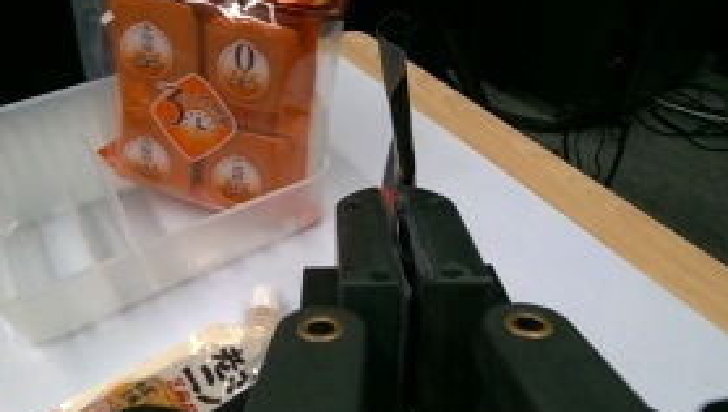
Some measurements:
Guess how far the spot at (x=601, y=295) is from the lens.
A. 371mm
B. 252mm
A.
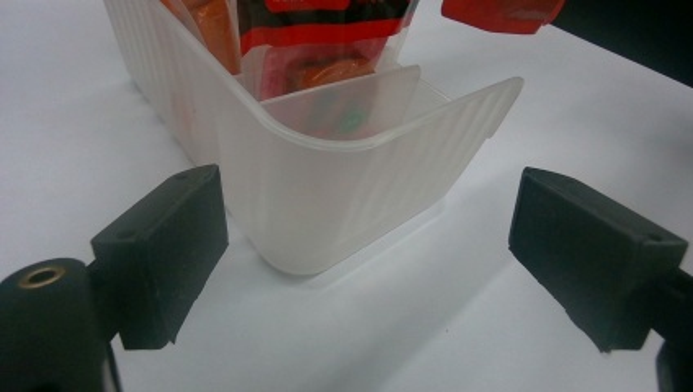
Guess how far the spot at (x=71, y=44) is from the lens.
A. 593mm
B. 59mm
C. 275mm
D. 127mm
C.
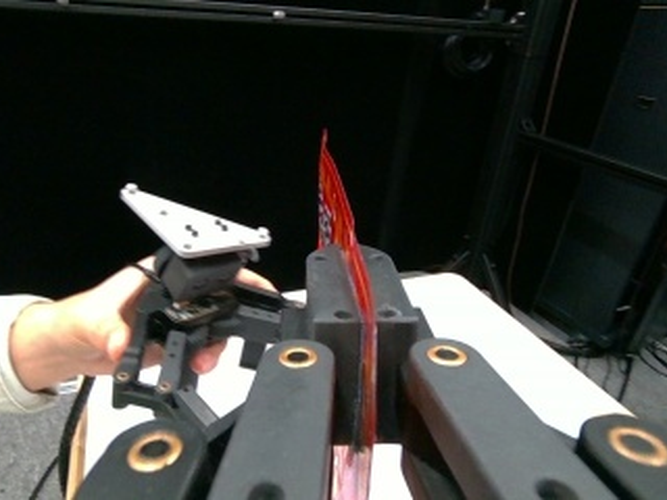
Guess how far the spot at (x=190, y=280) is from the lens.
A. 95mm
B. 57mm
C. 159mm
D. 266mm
D.
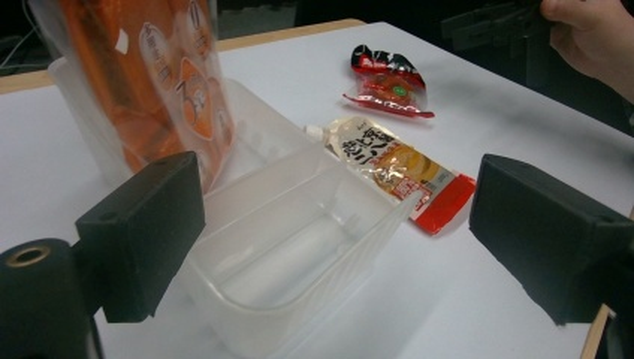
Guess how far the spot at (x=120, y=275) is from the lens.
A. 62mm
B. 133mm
A.
